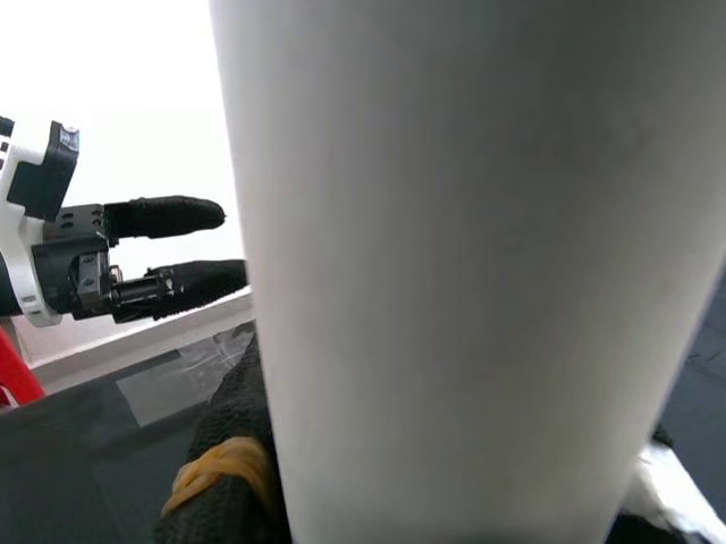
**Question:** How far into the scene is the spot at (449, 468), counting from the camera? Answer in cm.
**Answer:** Around 6.0 centimeters.

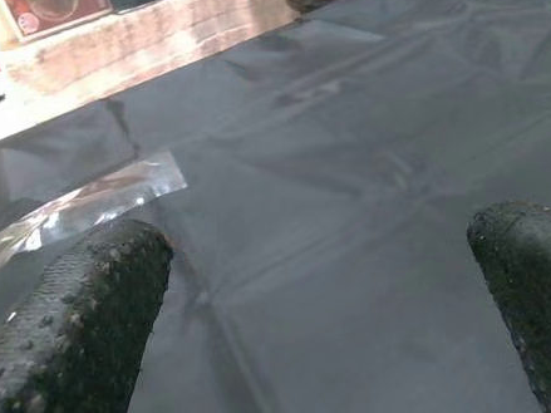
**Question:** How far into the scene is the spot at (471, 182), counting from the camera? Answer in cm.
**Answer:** Around 25.2 centimeters.

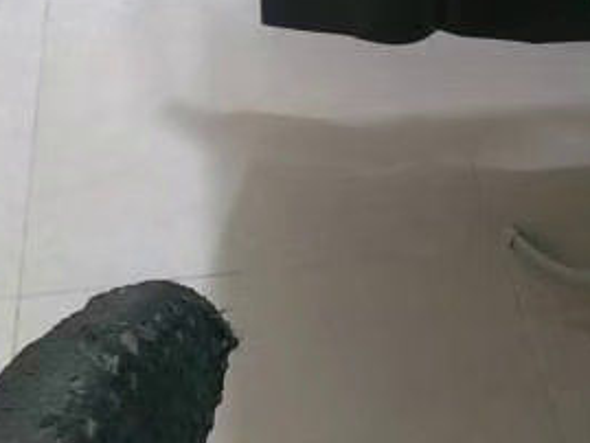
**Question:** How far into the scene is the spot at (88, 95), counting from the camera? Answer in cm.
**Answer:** Around 114.7 centimeters.

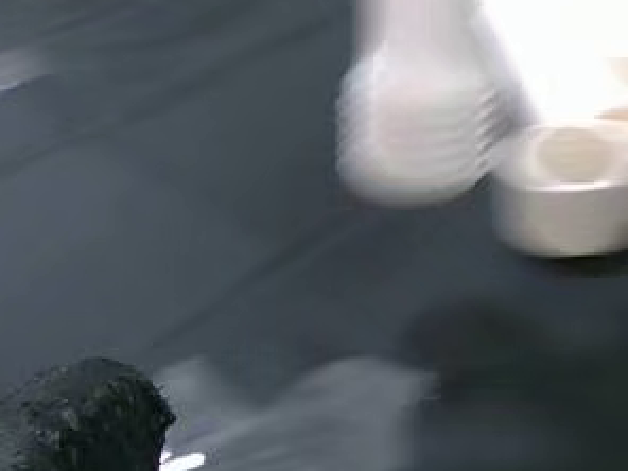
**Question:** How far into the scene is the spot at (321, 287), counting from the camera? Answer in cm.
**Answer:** Around 36.6 centimeters.

